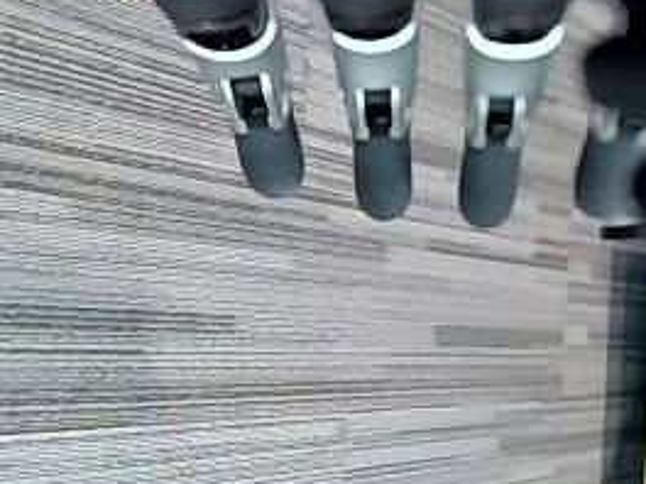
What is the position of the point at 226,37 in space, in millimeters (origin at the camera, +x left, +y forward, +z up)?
(14, 128, 31)

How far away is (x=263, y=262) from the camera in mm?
814

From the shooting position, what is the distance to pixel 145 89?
2.431ft

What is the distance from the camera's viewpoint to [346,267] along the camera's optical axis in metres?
0.880

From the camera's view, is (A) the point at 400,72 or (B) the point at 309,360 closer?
(A) the point at 400,72

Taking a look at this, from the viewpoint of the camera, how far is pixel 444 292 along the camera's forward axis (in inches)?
38.16

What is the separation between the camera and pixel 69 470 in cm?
69.6

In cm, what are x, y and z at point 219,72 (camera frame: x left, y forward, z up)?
(1.7, 14.1, 2.9)

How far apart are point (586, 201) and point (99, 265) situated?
622mm

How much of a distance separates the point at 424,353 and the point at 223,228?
0.310 meters

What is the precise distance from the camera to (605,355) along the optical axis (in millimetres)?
1202

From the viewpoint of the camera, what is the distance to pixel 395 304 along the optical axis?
3.021 feet

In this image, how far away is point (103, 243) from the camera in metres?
0.718

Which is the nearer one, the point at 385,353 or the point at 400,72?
the point at 400,72

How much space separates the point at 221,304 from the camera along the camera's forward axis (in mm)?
787

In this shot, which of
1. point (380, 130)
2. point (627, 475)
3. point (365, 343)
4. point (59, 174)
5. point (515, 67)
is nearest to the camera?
point (515, 67)

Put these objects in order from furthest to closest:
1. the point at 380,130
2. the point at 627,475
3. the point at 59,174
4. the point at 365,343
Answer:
the point at 627,475
the point at 365,343
the point at 59,174
the point at 380,130

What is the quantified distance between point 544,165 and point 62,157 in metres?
0.671

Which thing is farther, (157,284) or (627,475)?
(627,475)

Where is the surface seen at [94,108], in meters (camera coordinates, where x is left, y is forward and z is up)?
(0.187, 0.713, 0.108)

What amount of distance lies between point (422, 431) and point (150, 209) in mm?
434

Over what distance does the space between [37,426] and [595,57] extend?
0.686 metres

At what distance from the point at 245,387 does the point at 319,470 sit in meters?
0.139
